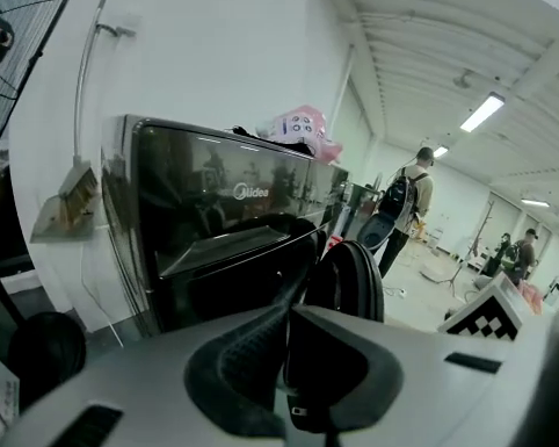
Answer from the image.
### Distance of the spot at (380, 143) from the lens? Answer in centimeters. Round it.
464

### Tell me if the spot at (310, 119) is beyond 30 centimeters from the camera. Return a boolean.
true

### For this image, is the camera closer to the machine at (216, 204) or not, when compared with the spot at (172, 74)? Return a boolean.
true

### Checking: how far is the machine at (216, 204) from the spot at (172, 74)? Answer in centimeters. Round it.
83

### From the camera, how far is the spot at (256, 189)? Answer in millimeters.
186

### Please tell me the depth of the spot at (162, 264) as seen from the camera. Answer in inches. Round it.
5

